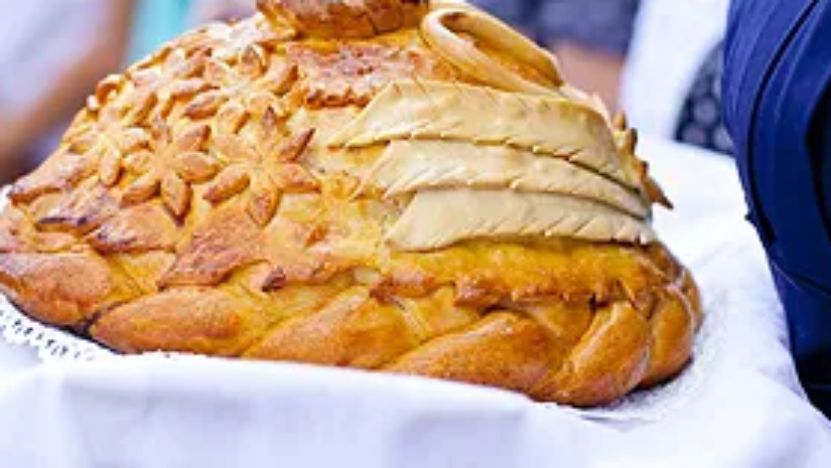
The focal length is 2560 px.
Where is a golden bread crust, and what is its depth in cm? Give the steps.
Location: (355, 207)
Endpoints: (28, 177), (689, 278)
Size in the image = √((689 - 28)² + (278 - 177)²) = 669 px
Physical size ≈ 29.6 cm
Distance = focal length × physical size / size in the image = 2560 × 29.6 / 669 = 113.3 cm
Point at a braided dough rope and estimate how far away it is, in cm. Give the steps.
Location: (484, 49)
Endpoints: (427, 16), (558, 84)
Size in the image = √((558 - 427)² + (84 - 16)²) = 148 px
Physical size ≈ 6.8 cm
Distance = focal length × physical size / size in the image = 2560 × 6.8 / 148 = 117.6 cm
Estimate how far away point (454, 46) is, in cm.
115.1
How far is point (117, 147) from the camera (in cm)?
116.2
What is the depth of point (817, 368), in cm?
117.8
